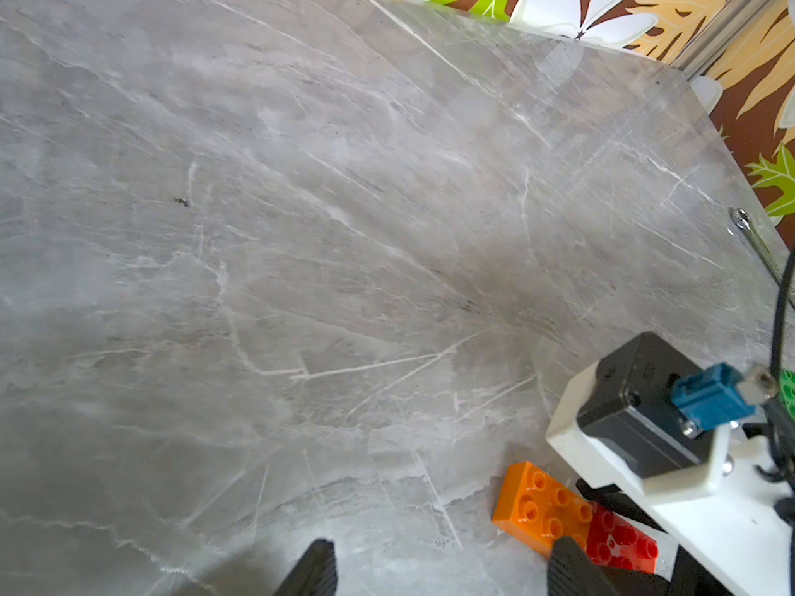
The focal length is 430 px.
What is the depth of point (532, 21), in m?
0.50
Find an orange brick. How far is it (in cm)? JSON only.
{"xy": [543, 513], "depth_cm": 22.4}
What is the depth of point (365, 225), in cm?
26.9
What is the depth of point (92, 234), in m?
0.20
